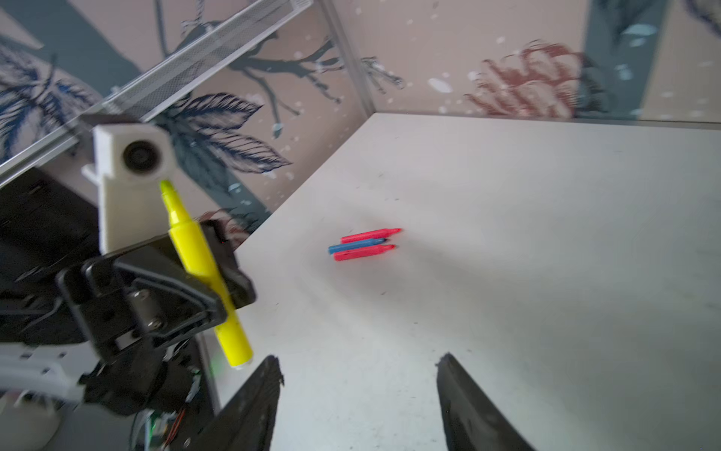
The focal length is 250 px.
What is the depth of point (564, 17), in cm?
39.5
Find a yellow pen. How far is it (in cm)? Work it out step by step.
Location: (186, 233)
Opposite edges: (162, 180), (243, 363)
Size in pixels = √((243 − 162)² + (363 − 180)²) = 200 px
Actual size ≈ 12.1 cm
Depth = focal length × actual size ÷ size in pixels = 250 × 12.1 ÷ 200 = 15.1 cm
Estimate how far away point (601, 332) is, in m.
0.255
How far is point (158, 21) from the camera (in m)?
0.507
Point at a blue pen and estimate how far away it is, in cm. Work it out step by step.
Location: (371, 241)
Opposite edges: (328, 250), (385, 238)
Size in pixels = √((385 − 328)² + (250 − 238)²) = 58 px
Actual size ≈ 11.1 cm
Depth = focal length × actual size ÷ size in pixels = 250 × 11.1 ÷ 58 = 47.8 cm
